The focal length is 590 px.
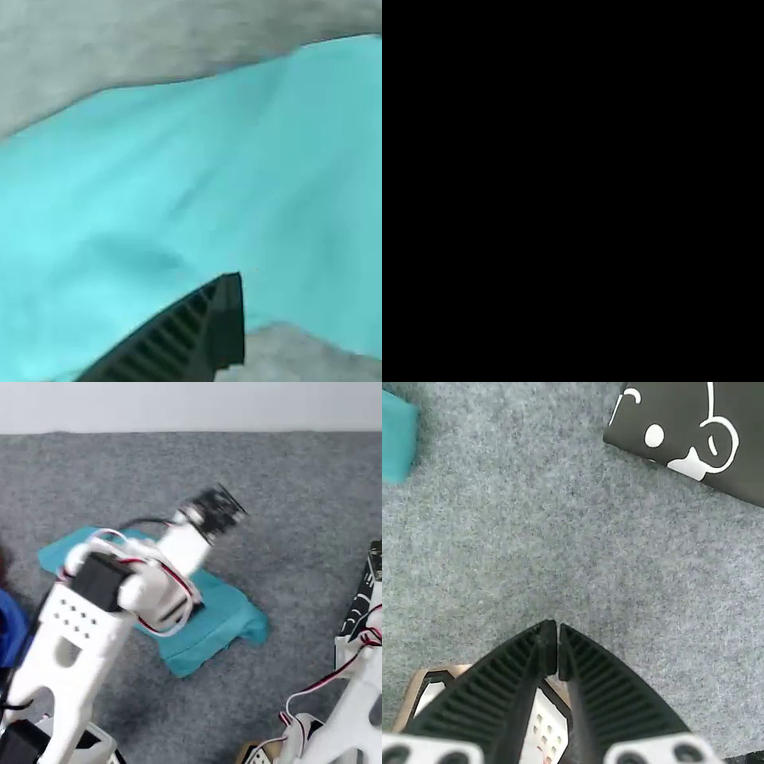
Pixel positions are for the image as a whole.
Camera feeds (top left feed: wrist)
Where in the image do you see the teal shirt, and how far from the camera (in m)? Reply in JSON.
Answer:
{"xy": [216, 203], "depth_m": 0.280}

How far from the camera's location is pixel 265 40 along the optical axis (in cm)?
28.8

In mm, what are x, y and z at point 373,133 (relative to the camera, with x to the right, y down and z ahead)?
(82, -26, 258)

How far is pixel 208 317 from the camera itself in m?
0.116

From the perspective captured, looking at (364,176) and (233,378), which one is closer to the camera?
(364,176)

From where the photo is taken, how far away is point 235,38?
29.2 centimetres

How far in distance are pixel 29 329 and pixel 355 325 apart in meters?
0.158

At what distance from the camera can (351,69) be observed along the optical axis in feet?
0.854

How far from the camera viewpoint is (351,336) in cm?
26.1

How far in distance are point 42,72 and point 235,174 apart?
0.394ft

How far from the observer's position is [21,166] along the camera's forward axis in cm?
30.6

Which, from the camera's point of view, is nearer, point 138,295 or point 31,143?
point 138,295

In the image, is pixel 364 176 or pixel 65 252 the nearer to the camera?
pixel 364 176

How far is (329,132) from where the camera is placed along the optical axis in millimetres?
264

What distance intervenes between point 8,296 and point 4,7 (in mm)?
151

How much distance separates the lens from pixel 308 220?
267 millimetres

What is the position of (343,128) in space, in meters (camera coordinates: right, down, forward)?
(0.070, -0.029, 0.262)

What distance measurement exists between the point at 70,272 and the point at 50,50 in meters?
0.117
